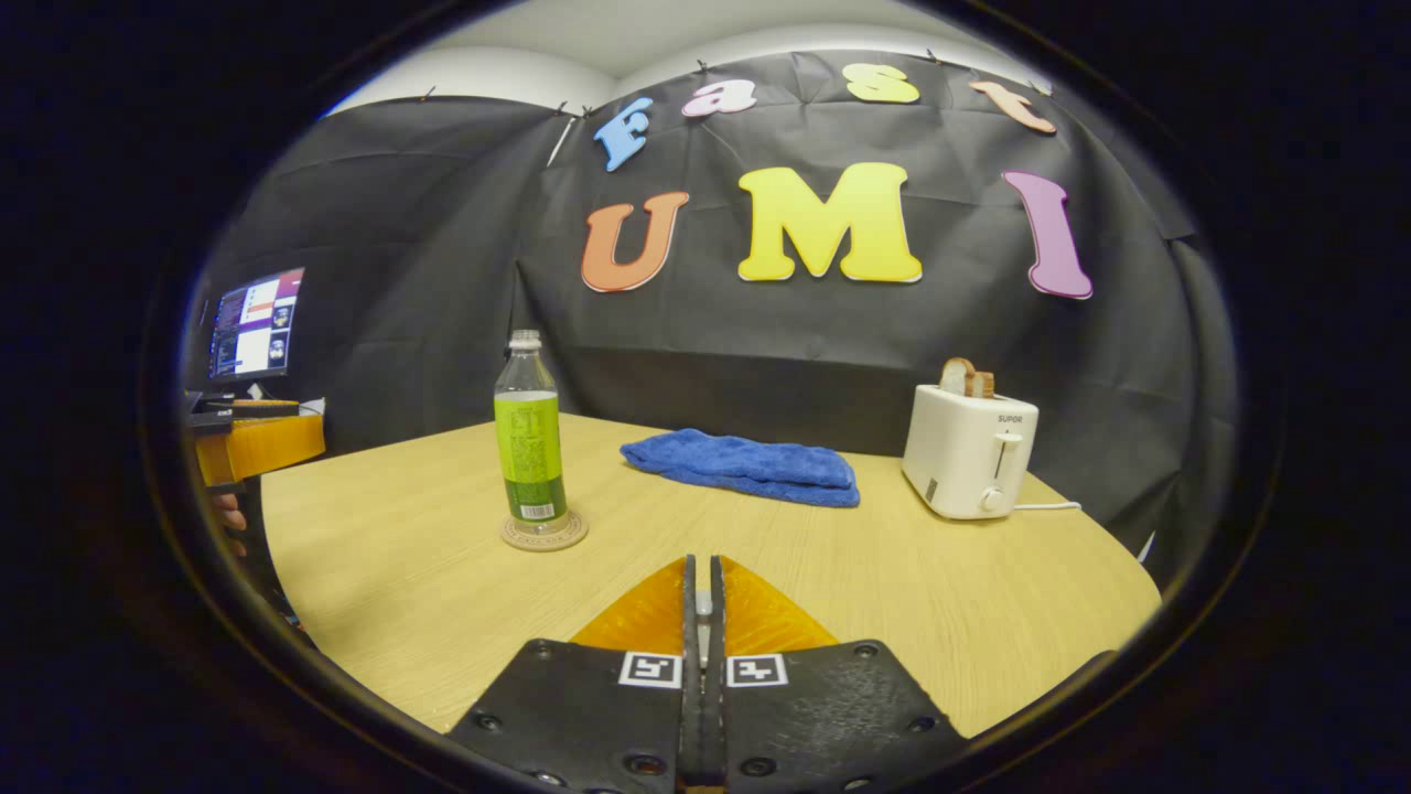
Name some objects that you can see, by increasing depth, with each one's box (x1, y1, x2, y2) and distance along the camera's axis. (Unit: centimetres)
- green labeled bottle: [494, 330, 570, 550], 27.8 cm
- round wooden coaster: [500, 511, 588, 551], 32.0 cm
- white toaster: [902, 385, 1038, 519], 32.2 cm
- blue towel: [621, 429, 860, 506], 46.5 cm
- yellow letter: [739, 162, 922, 282], 51.7 cm
- orange letter: [581, 192, 689, 292], 80.2 cm

